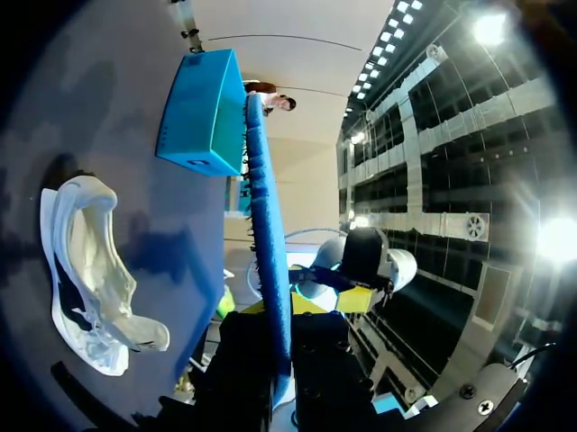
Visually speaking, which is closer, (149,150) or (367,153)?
(149,150)

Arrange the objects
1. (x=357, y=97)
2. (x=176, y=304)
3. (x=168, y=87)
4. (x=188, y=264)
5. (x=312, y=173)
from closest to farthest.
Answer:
(x=168, y=87)
(x=176, y=304)
(x=188, y=264)
(x=312, y=173)
(x=357, y=97)

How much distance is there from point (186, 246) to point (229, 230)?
1.83m

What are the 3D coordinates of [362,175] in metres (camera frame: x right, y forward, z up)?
(2.510, 5.835, 1.477)

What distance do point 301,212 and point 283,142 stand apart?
1.05 meters

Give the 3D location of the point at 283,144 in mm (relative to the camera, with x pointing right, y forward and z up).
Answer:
(-47, 2579, 1091)

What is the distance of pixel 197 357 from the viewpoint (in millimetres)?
827

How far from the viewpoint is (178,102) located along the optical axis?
0.32 m

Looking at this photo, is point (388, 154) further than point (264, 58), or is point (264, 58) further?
point (388, 154)

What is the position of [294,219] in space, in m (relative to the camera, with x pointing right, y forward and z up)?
(0.097, 2.457, 0.018)

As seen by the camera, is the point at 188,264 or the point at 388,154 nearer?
the point at 188,264

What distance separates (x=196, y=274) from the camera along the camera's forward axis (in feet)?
2.10

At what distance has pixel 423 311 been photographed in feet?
10.48

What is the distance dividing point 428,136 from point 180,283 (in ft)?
15.84

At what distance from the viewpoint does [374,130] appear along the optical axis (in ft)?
16.56

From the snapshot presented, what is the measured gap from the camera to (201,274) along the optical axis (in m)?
0.69

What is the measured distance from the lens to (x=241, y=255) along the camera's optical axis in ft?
7.47

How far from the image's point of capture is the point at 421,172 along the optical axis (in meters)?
3.53

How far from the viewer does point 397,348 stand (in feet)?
11.84

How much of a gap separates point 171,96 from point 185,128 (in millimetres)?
114

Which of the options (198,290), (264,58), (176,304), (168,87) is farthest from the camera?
(264,58)

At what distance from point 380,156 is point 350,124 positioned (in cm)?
188.8

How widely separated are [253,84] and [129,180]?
197.7 cm
